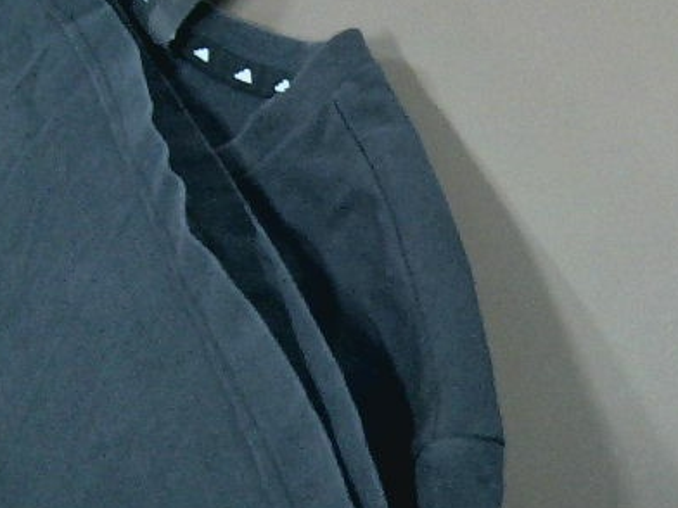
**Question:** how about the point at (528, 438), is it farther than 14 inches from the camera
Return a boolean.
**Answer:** False

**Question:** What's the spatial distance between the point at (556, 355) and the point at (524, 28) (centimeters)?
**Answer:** About 11.7 centimeters.

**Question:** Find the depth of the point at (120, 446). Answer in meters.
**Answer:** About 0.250 meters.

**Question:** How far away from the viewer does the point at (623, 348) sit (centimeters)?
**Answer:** About 22.8 centimeters.

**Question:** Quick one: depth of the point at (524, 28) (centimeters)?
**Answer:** About 27.7 centimeters.

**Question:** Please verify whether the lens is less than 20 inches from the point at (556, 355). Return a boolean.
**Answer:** True

